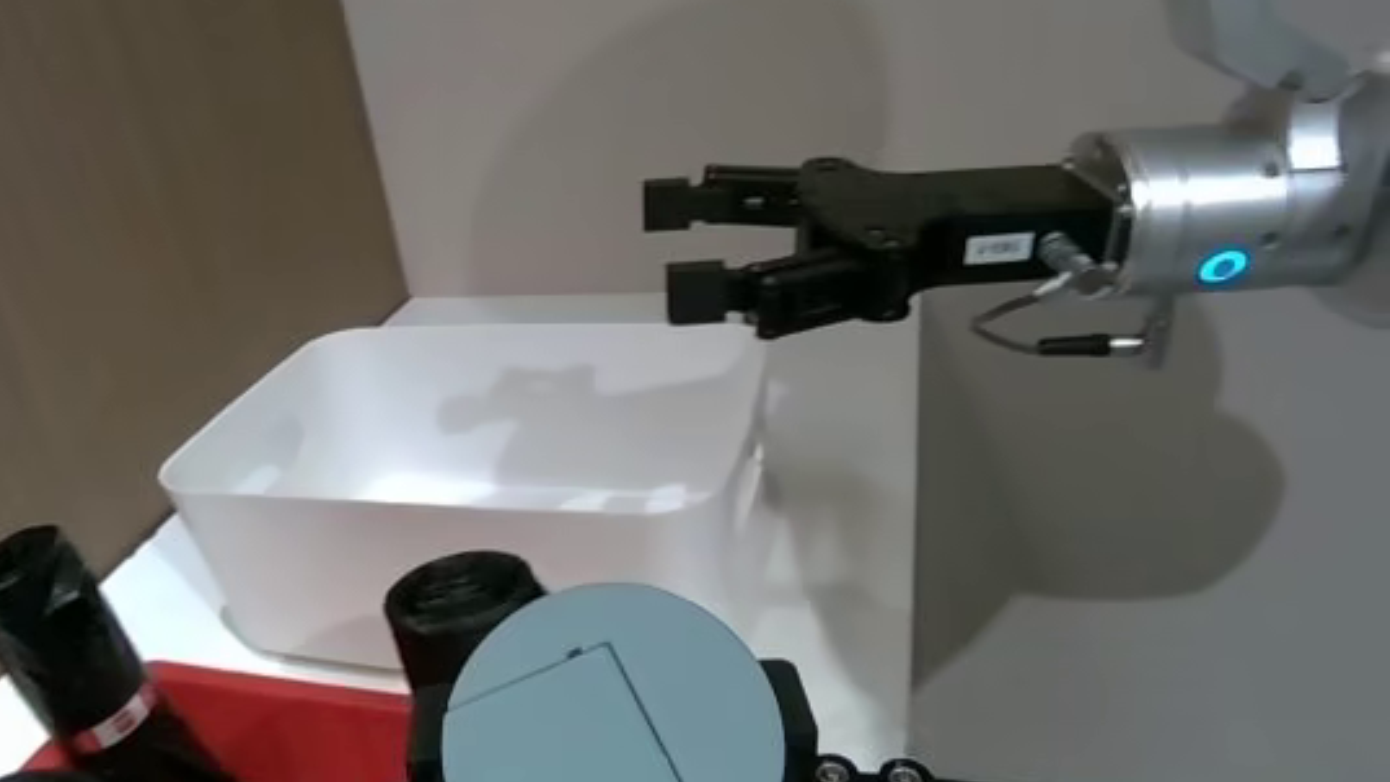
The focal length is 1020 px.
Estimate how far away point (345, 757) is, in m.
0.428
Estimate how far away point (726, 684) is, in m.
0.156
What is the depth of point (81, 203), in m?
0.636
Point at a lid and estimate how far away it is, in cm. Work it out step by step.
Position in the image: (614, 744)
Opposite edges: (444, 765), (783, 745)
Span in the image = √((783 - 444)² + (765 - 745)²) = 340 px
Physical span ≈ 5.0 cm
Distance from the camera = focal length · physical span / span in the image = 1020 · 5.0 / 340 = 15.0 cm
